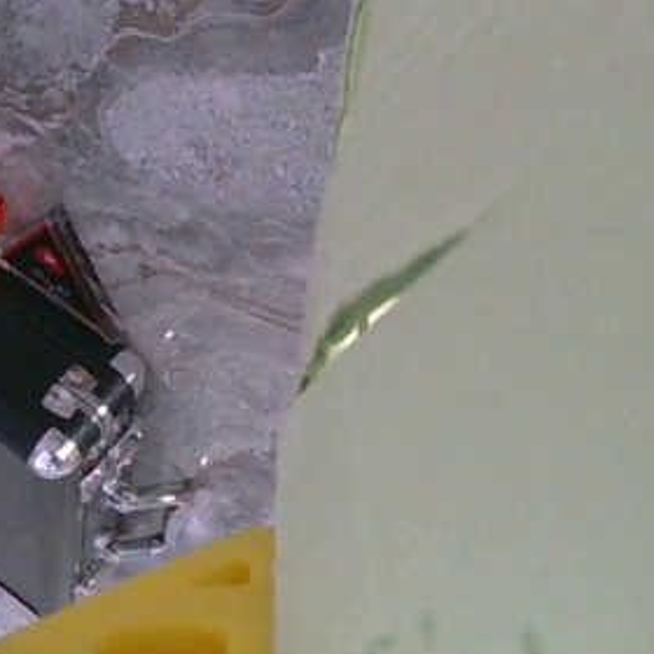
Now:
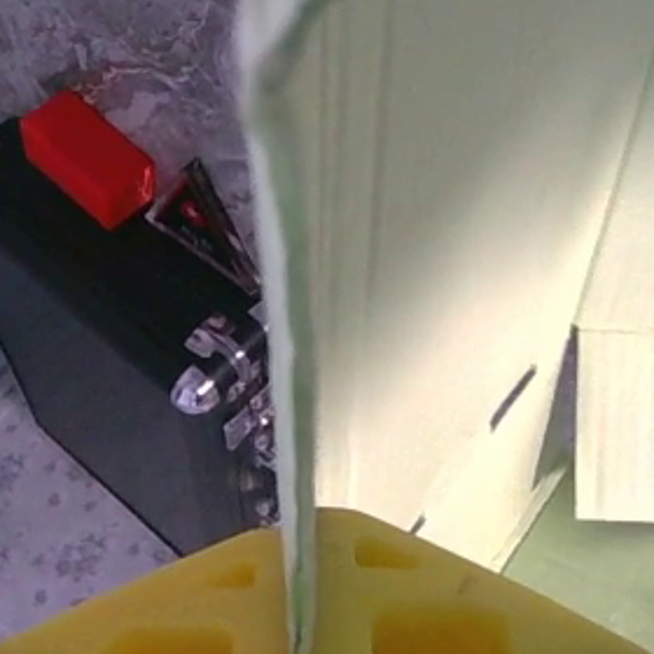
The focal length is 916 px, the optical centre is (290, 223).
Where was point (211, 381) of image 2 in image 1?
[72, 442]
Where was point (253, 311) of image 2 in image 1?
[115, 362]
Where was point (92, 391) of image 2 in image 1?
out of view
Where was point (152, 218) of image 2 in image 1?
out of view
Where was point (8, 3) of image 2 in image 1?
out of view
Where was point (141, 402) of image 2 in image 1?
out of view
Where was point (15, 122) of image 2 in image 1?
out of view
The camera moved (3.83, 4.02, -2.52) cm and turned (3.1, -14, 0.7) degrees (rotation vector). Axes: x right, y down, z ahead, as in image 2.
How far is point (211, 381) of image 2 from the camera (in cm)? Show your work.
Match in image 1: (72, 442)
Lens distortion: small
Without the rotation = (72, 442) rotated by (-3.1, 14, -0.7) degrees = (301, 490)
Parallax in y = 490 - 381 = 109 px
Pixels from centre = 490 - 223 = 267 px
Depth = (focal length · move down - pixels from centre · move ahead) / parallax = (916 · 4.02 - 267 · (-2.52)) / 109 = (3682.32 - (-672.84)) / 109 = 4355.16 / 109 = 40.0 cm
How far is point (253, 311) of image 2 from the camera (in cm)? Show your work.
Match in image 1: (115, 362)
Lens distortion: small
Without the rotation = (115, 362) rotated by (-3.1, 14, -0.7) degrees = (342, 411)
Parallax in y = 411 - 311 = 100 px
Pixels from centre = 411 - 223 = 188 px
Depth = (focal length · move down - pixels from centre · move ahead) / parallax = (916 · 4.02 - 188 · (-2.52)) / 100 = (3682.32 - (-473.76)) / 100 = 4156.08 / 100 = 41.6 cm
